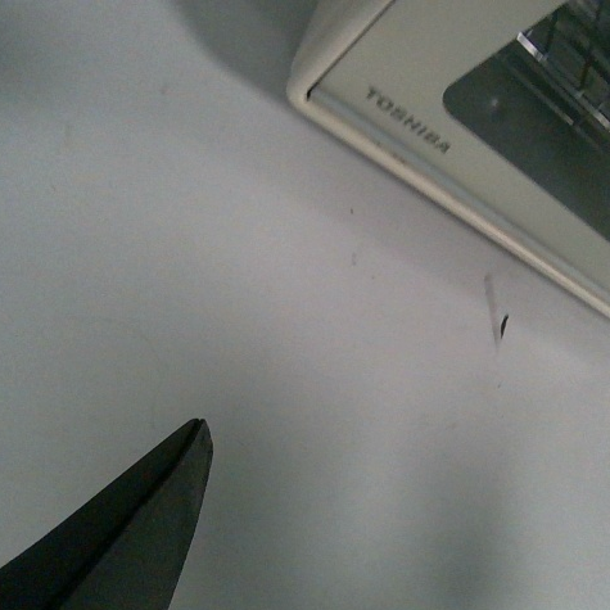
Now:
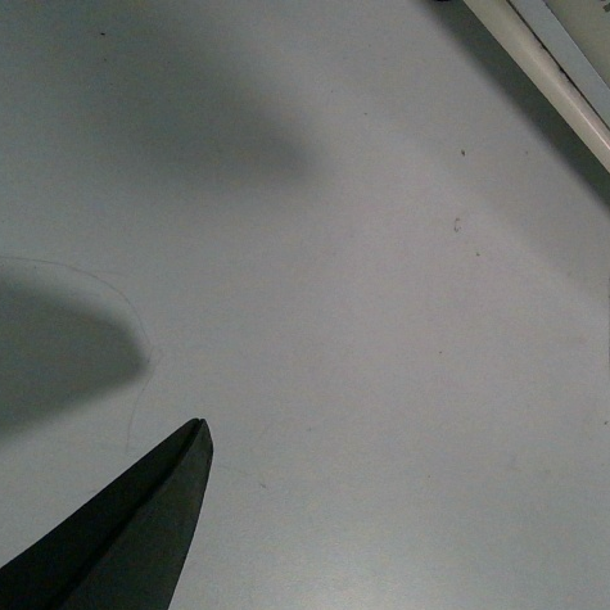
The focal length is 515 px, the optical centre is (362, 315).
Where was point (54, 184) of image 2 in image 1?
[93, 273]
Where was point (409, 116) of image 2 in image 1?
[308, 194]
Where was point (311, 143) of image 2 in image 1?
[244, 223]
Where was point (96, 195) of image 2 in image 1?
[118, 276]
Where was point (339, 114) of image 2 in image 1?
[260, 202]
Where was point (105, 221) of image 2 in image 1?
[124, 290]
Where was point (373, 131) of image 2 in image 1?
[284, 209]
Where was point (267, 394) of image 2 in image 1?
[236, 384]
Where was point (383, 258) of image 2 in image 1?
[303, 289]
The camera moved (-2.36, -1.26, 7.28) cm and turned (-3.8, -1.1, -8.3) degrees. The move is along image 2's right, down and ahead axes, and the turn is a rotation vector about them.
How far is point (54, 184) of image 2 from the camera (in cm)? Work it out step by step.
Match in image 1: (93, 273)
Lens distortion: small
With the camera's turn undone = (93, 273) rotated by (3.8, 1.1, 8.3) degrees = (114, 201)
Parallax in x = 114 - 54 = 60 px
Pixels from centre = 114 - 362 = -248 px
Depth = (focal length * move right - pixels from centre * move ahead) / parallax = (515 * (-2.36) - (-248) * 7.28) / 60 = (-1215.4 - (-1805.44)) / 60 = 590.04 / 60 = 9.8 cm
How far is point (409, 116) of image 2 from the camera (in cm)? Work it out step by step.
Match in image 1: (308, 194)
Lens distortion: small
With the camera's turn undone = (308, 194) rotated by (3.8, 1.1, 8.3) degrees = (338, 152)
Parallax in x = 338 - 409 = -71 px
Pixels from centre = 338 - 362 = -24 px
Depth = (focal length * move right - pixels from centre * move ahead) / parallax = (515 * (-2.36) - (-24) * 7.28) / (-71) = (-1215.4 - (-174.72)) / (-71) = -1040.68 / (-71) = 14.7 cm
